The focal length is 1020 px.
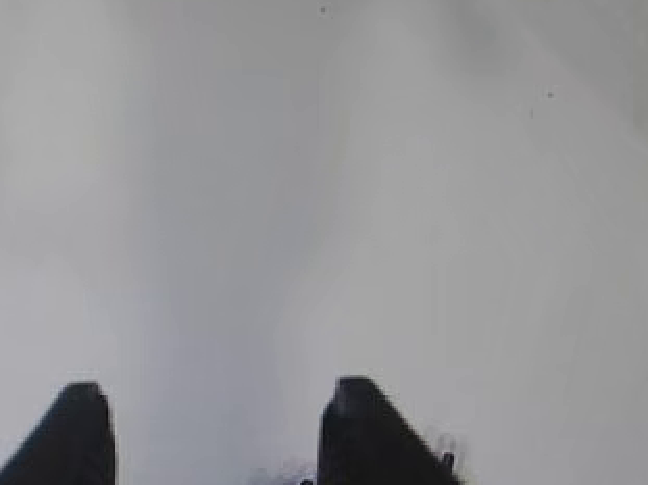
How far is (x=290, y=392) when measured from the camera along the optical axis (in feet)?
1.14

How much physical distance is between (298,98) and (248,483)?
0.13 m

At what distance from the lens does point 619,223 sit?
0.35 metres

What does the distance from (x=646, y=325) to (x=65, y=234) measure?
0.20 m

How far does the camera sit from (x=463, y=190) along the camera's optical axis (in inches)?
13.82

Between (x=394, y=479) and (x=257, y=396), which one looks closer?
(x=394, y=479)

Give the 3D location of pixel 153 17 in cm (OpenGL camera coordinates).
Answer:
(-6.0, 7.9, -35.1)

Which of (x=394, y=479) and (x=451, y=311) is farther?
(x=451, y=311)

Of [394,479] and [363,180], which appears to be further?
[363,180]

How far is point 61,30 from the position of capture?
350 millimetres

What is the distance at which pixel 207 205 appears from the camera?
0.35 m

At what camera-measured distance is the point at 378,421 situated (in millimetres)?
106

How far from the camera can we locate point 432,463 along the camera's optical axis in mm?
96

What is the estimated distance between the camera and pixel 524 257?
1.151 ft

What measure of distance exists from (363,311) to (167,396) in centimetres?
7.3

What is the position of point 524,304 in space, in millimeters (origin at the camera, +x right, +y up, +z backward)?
(66, -21, -350)

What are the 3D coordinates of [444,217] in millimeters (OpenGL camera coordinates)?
(40, 9, -351)

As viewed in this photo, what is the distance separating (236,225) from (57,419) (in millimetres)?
249

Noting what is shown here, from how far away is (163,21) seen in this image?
351 millimetres

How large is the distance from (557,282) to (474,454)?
0.209 feet

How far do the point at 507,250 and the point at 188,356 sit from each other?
0.11m
